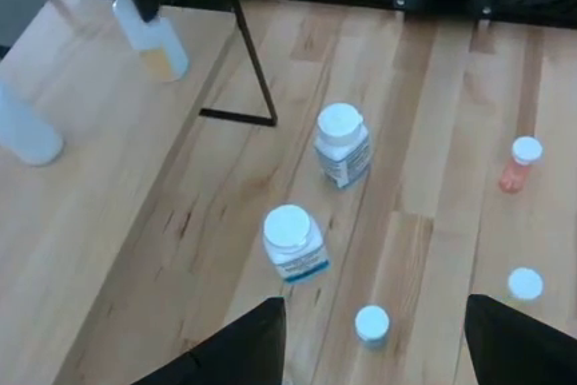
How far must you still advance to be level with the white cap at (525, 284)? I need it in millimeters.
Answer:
About 217 millimeters.
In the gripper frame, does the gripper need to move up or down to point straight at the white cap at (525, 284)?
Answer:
Down.
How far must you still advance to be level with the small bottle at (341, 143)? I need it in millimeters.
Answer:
About 317 millimeters.
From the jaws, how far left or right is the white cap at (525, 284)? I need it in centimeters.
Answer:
14.2 centimeters to the right.
